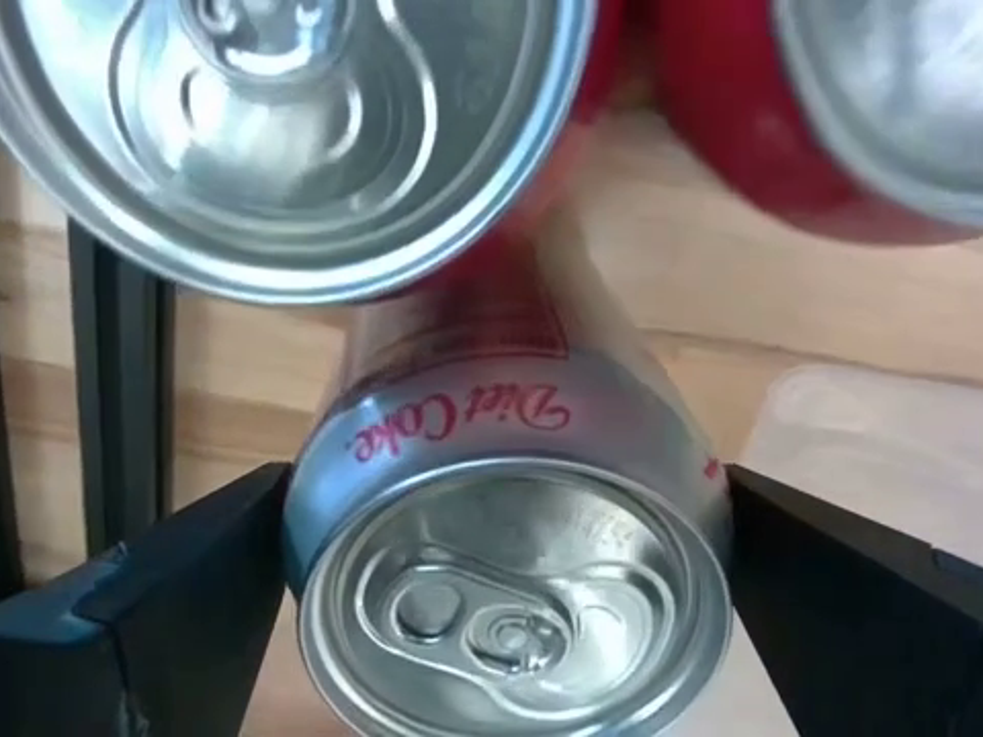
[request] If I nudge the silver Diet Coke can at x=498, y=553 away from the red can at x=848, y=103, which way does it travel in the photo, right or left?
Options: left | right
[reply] left
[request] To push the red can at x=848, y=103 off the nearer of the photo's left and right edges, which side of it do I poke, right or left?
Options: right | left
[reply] left
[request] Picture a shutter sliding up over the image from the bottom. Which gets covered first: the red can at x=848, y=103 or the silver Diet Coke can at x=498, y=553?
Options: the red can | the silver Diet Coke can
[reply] the silver Diet Coke can
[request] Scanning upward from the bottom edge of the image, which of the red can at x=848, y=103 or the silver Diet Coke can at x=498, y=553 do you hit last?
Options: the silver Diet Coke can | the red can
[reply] the red can
